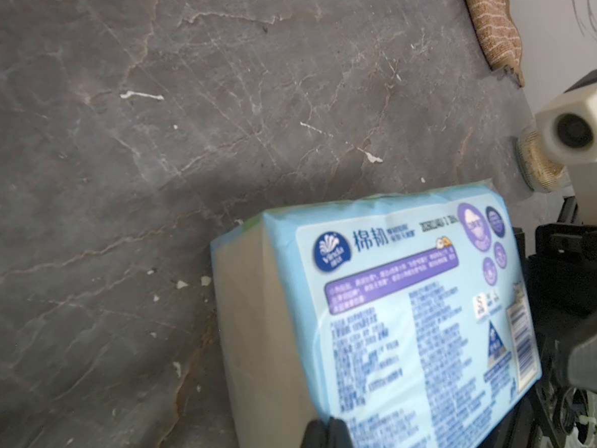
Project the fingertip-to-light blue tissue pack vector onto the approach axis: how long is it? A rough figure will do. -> 4 centimeters.
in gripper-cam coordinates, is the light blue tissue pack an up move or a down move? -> Up.
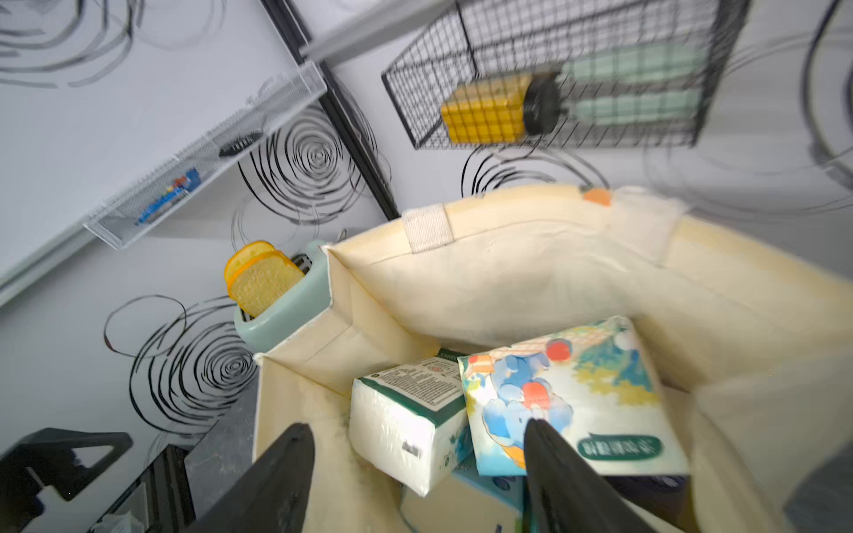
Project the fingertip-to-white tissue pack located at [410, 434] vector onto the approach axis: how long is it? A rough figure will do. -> 8 centimeters.
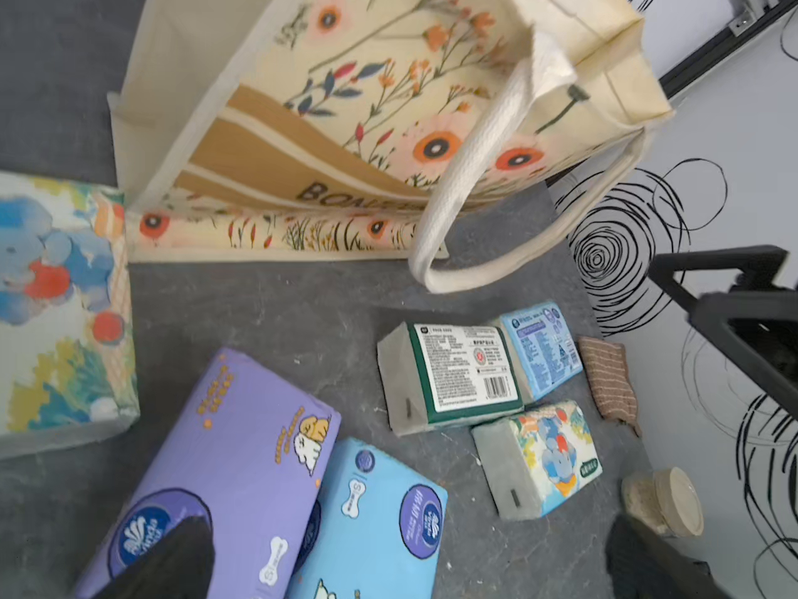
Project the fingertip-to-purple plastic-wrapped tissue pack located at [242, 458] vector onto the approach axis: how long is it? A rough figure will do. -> 12 centimeters.
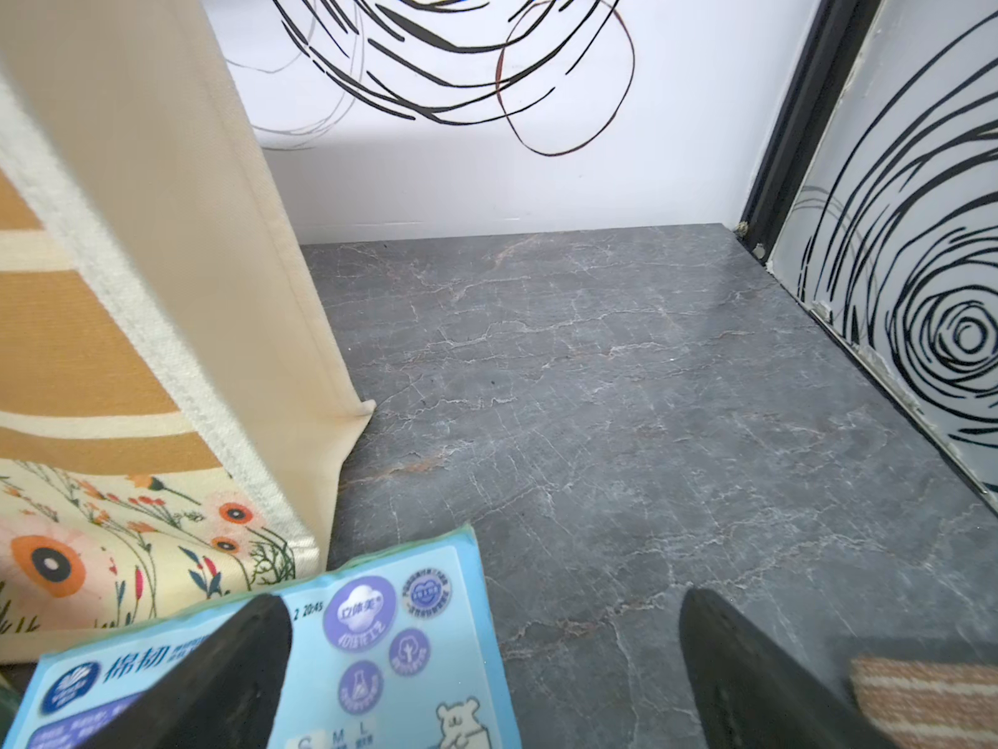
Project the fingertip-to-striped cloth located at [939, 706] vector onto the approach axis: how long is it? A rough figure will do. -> 2 centimeters.
